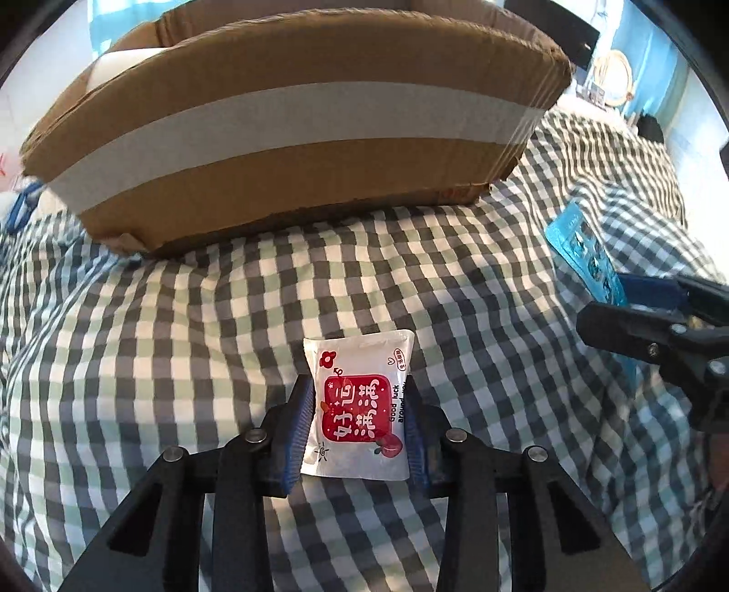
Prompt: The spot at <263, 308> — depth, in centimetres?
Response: 14 centimetres

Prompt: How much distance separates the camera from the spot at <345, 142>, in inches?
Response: 4 inches

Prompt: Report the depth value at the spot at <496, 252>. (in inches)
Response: 7 inches

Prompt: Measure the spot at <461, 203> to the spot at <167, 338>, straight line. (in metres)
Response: 0.20 metres

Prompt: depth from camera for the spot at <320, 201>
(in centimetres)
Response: 14 centimetres

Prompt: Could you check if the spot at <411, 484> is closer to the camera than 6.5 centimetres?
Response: Nope

